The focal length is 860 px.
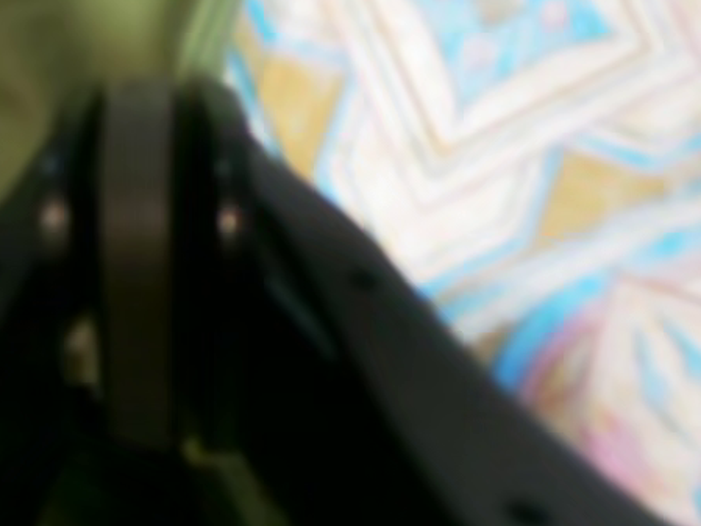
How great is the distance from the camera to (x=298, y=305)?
0.276 feet

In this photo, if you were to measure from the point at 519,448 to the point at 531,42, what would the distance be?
0.305 feet

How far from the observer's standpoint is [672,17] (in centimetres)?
14.9

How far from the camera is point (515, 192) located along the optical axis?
146mm

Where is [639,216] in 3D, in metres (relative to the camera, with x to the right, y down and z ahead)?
(0.044, -0.008, 0.149)

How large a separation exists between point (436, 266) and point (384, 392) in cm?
7.4

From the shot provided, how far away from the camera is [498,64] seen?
0.145 meters

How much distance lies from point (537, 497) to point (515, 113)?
0.092m

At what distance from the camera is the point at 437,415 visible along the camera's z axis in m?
0.070

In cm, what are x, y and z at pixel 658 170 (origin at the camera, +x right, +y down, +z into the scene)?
(4.8, -1.5, 15.0)

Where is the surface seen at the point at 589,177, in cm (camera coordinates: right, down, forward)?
(3.7, -1.4, 14.8)

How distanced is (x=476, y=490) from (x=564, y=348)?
8.9cm

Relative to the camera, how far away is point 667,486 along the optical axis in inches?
5.96

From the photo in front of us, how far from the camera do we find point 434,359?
0.077 meters

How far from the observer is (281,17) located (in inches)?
5.43

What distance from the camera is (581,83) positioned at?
0.482 feet

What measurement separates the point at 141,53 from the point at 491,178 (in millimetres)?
60
